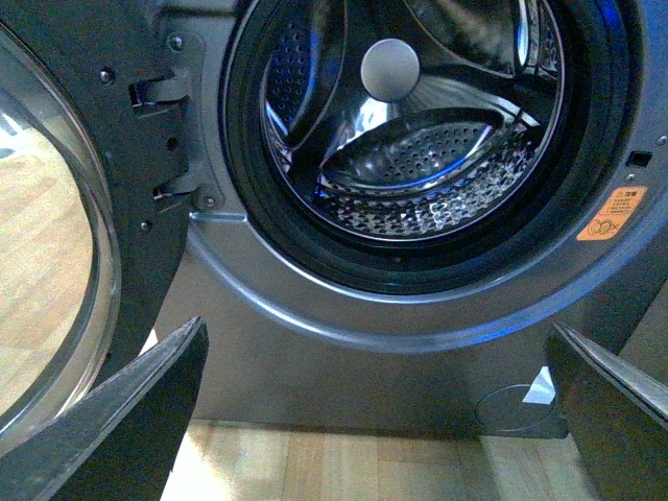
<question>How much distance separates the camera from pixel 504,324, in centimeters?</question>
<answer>52.0 centimeters.</answer>
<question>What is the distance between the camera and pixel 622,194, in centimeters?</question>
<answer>41.4 centimeters.</answer>
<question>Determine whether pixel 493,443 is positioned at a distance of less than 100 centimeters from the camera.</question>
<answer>Yes.</answer>
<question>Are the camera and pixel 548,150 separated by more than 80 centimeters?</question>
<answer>No.</answer>
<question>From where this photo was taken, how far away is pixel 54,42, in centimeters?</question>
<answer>24.9 centimeters.</answer>
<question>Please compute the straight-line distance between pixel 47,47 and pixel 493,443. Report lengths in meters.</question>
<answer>0.748 meters.</answer>
